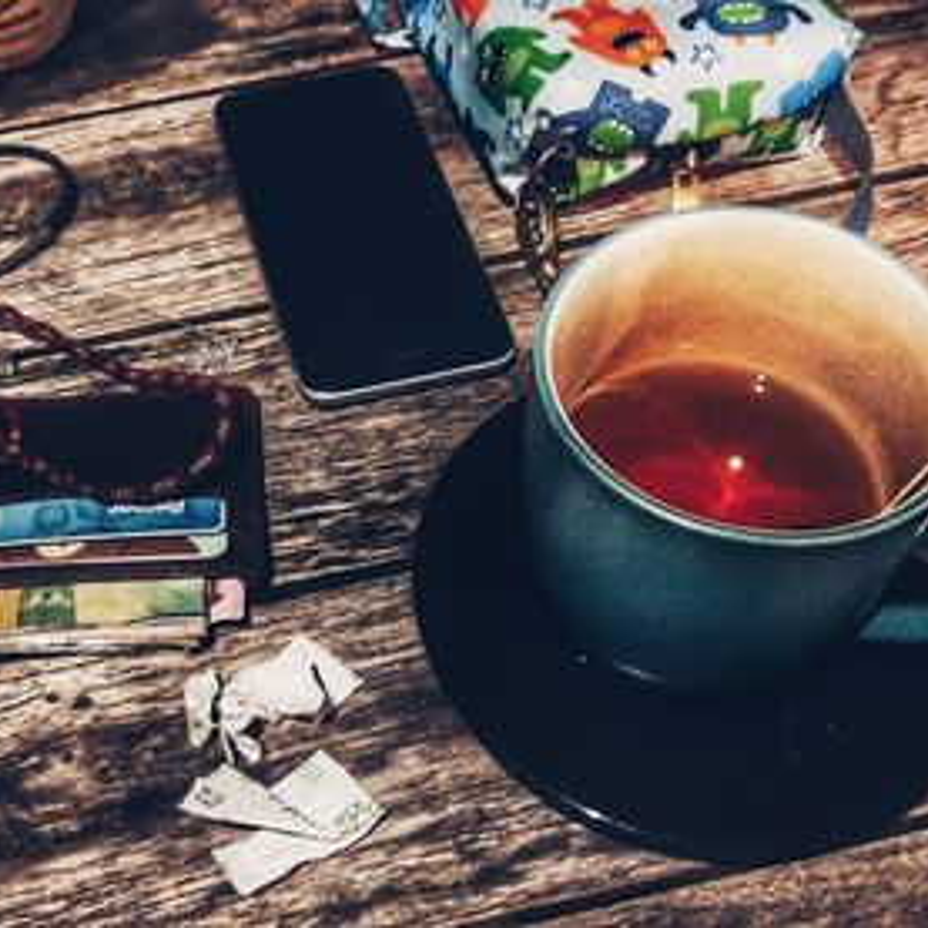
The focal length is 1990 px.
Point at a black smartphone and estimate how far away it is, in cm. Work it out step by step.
Pixel: (360, 239)
Edge pixels: (286, 85), (430, 383)
Apparent span = √((430 - 286)² + (383 - 85)²) = 331 px
True span ≈ 10.1 cm
Depth = focal length × true span / apparent span = 1990 × 10.1 / 331 = 60.7 cm
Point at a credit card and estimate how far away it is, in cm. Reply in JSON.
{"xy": [61, 524], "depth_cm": 54.0}
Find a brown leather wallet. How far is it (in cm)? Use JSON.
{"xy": [105, 460], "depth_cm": 55.3}
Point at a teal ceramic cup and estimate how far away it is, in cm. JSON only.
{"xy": [829, 356], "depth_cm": 49.1}
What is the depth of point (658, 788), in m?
0.49
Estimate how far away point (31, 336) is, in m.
0.60
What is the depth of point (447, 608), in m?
0.52
